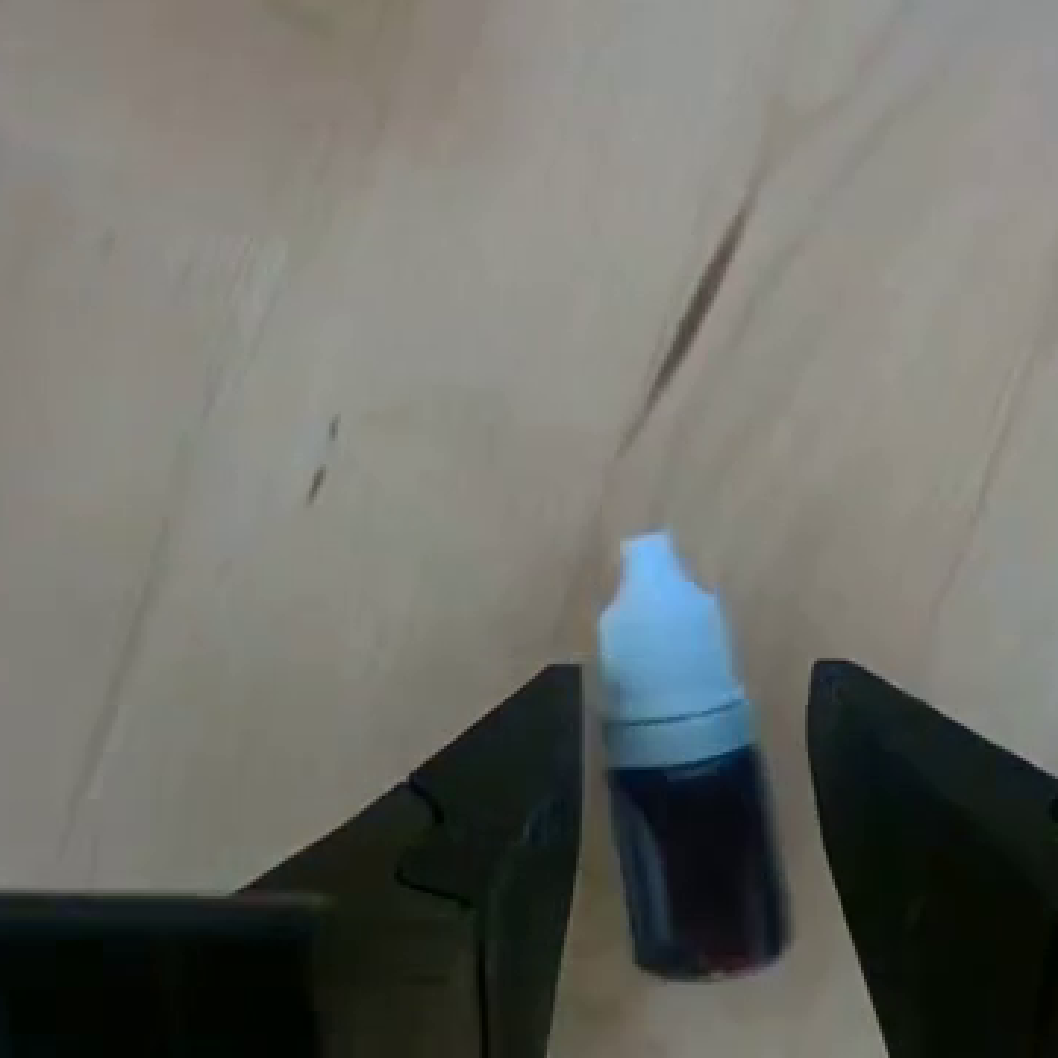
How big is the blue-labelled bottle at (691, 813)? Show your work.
Physical span: about 5.1 cm
Edge pixels: (646, 535), (717, 973)
Span in the image = sqrt((717 - 646)^2 + (973 - 535)^2) = 444 px
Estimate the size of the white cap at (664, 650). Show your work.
Physical span: about 2.8 cm
Edge pixels: (645, 537), (683, 763)
Span in the image = sqrt((683 - 645)^2 + (763 - 537)^2) = 229 px
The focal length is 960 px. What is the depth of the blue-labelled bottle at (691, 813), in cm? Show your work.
Distance = focal length * physical span / span in the image = 960 * 5.1 / 444 = 11.0 cm
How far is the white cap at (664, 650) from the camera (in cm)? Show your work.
Distance = focal length * physical span / span in the image = 960 * 2.8 / 229 = 11.7 cm
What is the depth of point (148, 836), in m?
0.12
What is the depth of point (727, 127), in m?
0.13
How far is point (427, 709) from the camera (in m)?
0.12
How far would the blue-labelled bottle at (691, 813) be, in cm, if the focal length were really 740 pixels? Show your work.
Distance = focal length * physical span / span in the image = 740 * 5.1 / 444 = 8.5 cm
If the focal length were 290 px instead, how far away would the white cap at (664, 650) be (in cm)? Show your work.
Distance = focal length * physical span / span in the image = 290 * 2.8 / 229 = 3.5 cm
